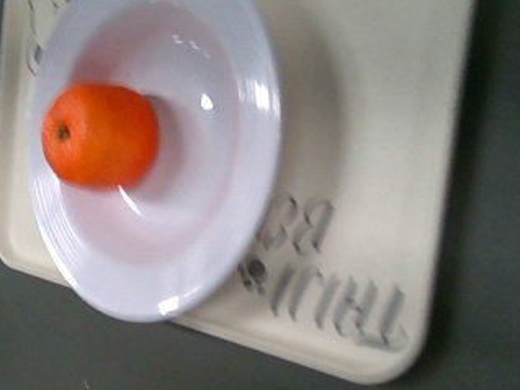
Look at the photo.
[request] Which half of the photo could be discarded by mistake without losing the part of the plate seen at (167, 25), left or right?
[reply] Right.
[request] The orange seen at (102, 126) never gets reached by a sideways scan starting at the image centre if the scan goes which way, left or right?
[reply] Right.
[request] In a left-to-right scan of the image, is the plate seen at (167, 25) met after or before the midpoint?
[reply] Before.
